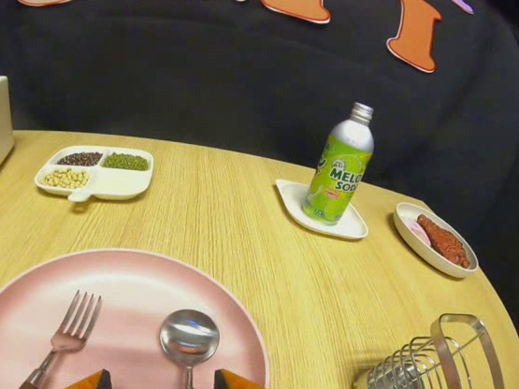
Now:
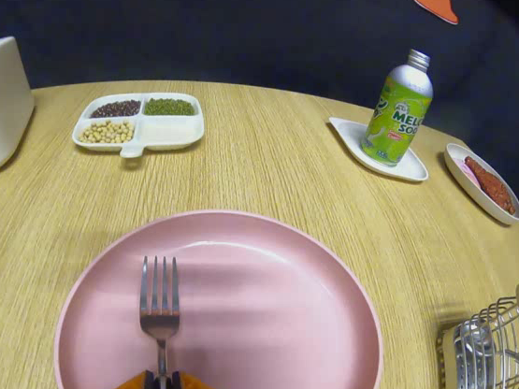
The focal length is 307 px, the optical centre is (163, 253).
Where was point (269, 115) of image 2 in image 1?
[218, 176]
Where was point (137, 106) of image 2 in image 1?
[99, 158]
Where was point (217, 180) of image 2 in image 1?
[149, 228]
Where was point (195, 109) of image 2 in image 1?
[148, 166]
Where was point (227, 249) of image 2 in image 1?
[138, 284]
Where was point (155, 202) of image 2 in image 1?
[89, 241]
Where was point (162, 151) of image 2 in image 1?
[107, 199]
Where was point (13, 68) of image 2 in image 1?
[0, 107]
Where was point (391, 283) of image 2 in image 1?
[301, 328]
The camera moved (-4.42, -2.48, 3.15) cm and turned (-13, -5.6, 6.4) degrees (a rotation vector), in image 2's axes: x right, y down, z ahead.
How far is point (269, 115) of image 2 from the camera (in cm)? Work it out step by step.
Match in image 1: (218, 176)
Lens distortion: too large to triangulate
Estimated depth: about 38.3 cm
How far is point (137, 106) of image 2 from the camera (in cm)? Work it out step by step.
Match in image 1: (99, 158)
Lens distortion: too large to triangulate
Estimated depth: about 37.3 cm
